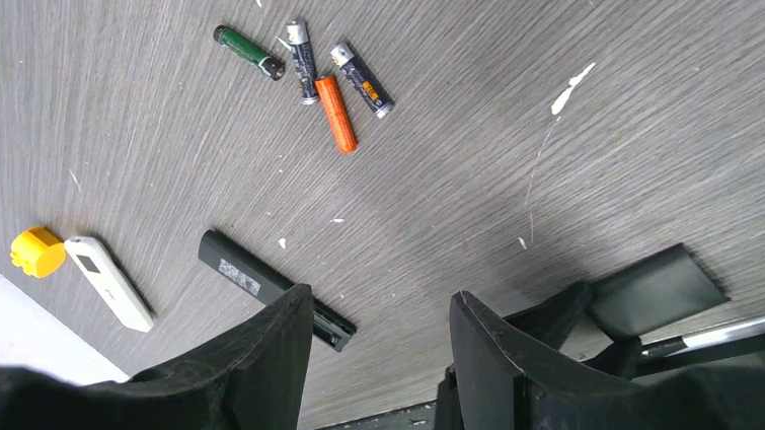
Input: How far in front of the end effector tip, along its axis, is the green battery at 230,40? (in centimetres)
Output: Around 15.8 centimetres forward.
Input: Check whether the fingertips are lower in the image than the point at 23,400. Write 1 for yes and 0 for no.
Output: 0.
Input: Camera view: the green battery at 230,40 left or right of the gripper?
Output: I'd say left.
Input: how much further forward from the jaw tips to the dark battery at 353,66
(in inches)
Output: 5.0 inches from the fingertips.
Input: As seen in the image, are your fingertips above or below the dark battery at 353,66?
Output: In the image, the fingertips are below the dark battery at 353,66.
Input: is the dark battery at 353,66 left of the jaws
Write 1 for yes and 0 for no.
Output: 1
